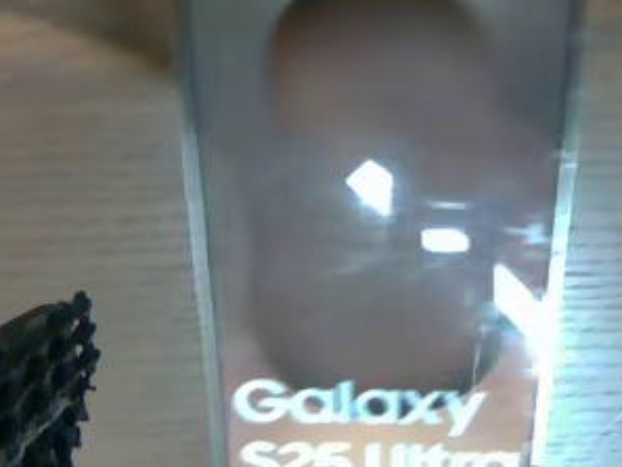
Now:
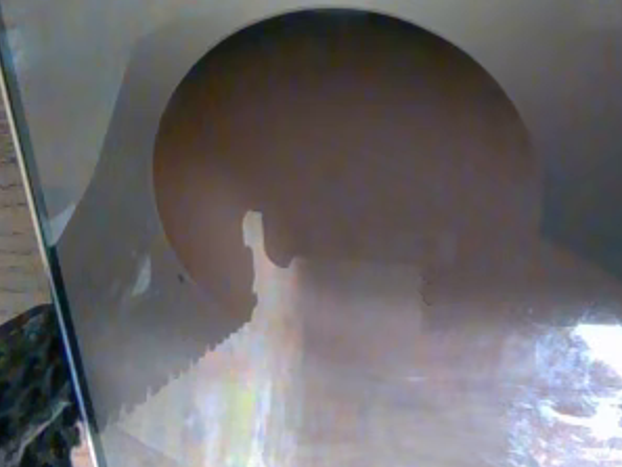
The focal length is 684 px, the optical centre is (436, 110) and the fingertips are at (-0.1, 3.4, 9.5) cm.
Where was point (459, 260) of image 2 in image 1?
[448, 117]
